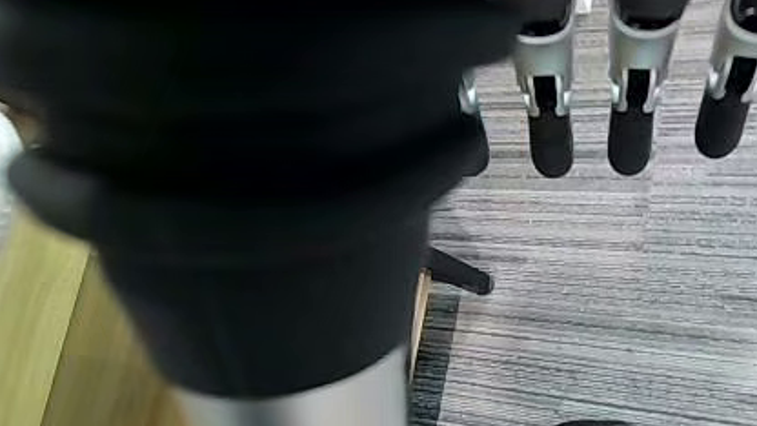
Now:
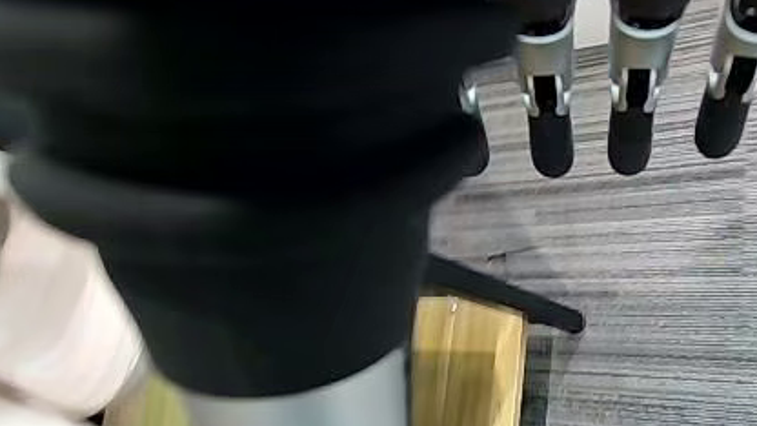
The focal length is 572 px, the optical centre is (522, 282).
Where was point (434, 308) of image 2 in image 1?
hidden
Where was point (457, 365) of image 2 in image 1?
hidden
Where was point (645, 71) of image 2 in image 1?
on the gripper
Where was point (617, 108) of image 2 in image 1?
on the gripper
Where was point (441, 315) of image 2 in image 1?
hidden
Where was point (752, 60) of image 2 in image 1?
on the gripper
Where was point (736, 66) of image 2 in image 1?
on the gripper
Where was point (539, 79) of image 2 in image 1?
on the gripper
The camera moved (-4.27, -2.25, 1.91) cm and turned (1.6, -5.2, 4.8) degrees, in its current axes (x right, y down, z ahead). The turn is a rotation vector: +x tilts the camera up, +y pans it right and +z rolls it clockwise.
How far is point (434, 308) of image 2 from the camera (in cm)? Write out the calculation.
Match in image 1: hidden, so can't triangulate
Depth ≈ 60.5 cm
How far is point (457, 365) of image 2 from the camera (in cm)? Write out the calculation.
Match in image 1: hidden, so can't triangulate
Depth ≈ 58.1 cm
